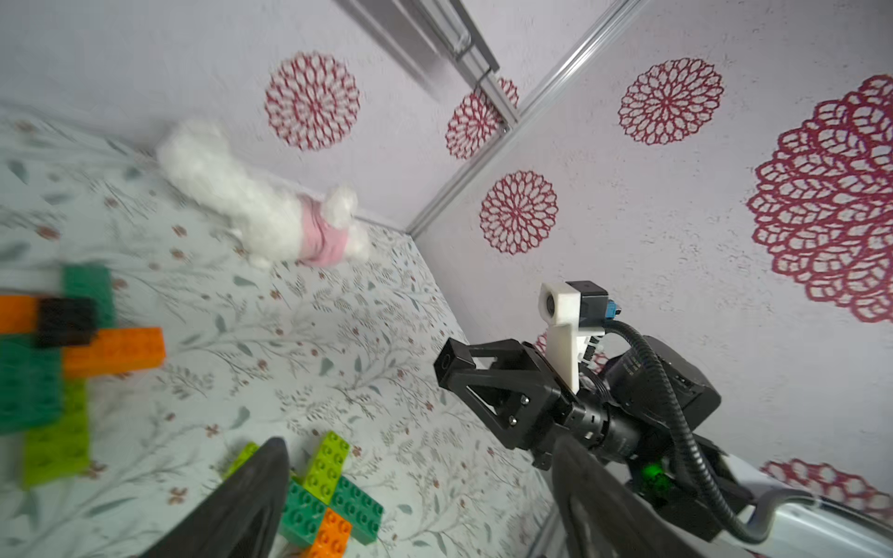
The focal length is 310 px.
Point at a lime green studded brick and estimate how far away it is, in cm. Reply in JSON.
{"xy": [321, 481], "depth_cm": 32.2}
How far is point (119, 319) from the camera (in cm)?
31.2
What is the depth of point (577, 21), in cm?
67.6
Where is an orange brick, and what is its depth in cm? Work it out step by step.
Position in the image: (119, 351)
Endpoints: (109, 329), (115, 373)
Size in pixels = √((115 − 109)² + (373 − 329)²) = 44 px
Actual size ≈ 3.6 cm
Distance = focal length × actual size / size in pixels = 310 × 3.6 / 44 = 25.4 cm
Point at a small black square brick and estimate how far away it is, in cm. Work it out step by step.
Position in the image: (66, 316)
Endpoints: (65, 298), (65, 345)
Size in pixels = 345 − 298 = 47 px
Actual size ≈ 3.5 cm
Distance = focal length × actual size / size in pixels = 310 × 3.5 / 47 = 23.1 cm
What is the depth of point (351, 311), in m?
0.562
